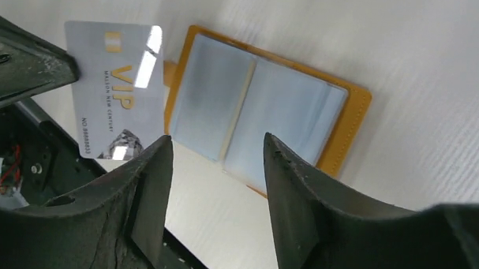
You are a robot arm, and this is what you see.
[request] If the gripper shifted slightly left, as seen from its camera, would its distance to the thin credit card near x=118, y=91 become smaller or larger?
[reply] smaller
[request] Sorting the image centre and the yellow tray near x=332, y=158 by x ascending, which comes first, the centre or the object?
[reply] the centre
